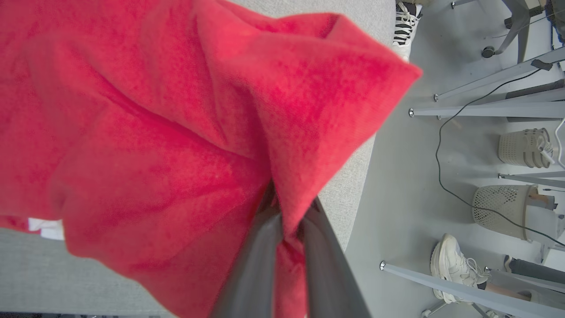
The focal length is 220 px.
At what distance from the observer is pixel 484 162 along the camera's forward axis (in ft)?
4.147

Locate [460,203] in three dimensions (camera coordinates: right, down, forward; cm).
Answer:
(100.5, 26.0, 118.8)

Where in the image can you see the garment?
(154, 132)

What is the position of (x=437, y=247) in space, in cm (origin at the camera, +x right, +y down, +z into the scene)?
(87.4, 50.6, 119.0)

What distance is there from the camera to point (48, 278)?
14.1 cm

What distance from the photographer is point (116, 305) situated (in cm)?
16.2

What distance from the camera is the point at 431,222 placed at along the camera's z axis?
3.556 ft

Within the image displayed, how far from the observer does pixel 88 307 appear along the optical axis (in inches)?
6.04

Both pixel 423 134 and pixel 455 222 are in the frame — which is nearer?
pixel 423 134

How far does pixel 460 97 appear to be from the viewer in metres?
1.042

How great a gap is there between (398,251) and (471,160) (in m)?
0.718

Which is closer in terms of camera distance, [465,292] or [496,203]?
[465,292]

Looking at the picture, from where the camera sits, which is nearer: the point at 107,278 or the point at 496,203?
the point at 107,278

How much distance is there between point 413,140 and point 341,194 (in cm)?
90.2

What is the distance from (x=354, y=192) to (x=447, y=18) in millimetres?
1370

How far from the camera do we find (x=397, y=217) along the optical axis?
3.107 ft

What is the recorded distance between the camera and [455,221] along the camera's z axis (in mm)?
1202

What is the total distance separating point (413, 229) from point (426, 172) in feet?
0.910
